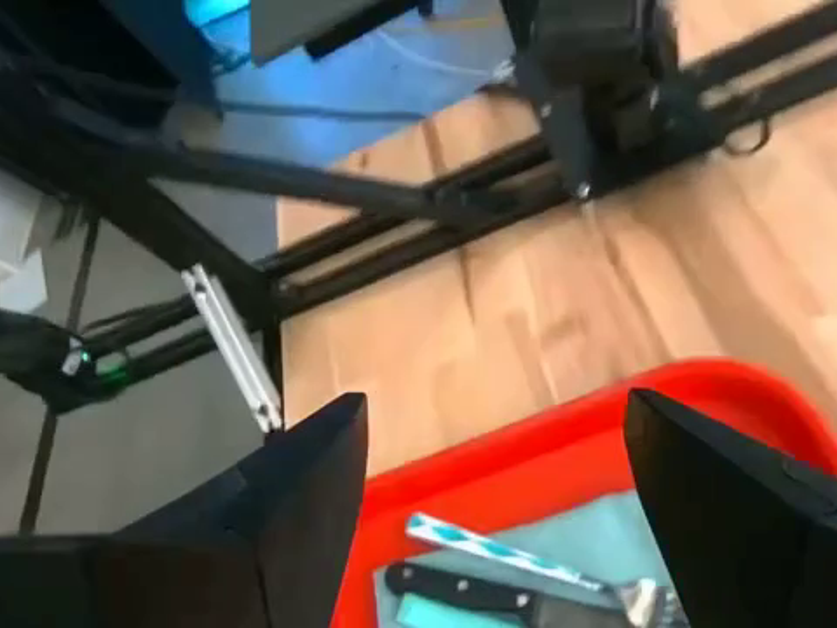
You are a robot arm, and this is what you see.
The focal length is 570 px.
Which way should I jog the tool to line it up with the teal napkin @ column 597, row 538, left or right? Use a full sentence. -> To center on the teal napkin, the arm must translate right.
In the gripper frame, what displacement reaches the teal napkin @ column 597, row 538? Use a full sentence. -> In gripper coordinates, the offset from the fingertips to the teal napkin @ column 597, row 538 is 8.4 centimetres right, 19.6 centimetres down and 18.3 centimetres forward.
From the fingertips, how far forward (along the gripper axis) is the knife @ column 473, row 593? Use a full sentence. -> Moving straight along its axis, the tool tip reaches the level of the knife @ column 473, row 593 after 17.6 centimetres.
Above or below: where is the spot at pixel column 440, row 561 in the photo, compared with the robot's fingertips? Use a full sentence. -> In the photo, the spot at pixel column 440, row 561 is below the robot's fingertips.
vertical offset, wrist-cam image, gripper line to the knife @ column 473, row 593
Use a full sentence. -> The up/down move of the end effector in its own frame that lines it up with the knife @ column 473, row 593 is 23.5 centimetres down.
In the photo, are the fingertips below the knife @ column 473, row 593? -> No.
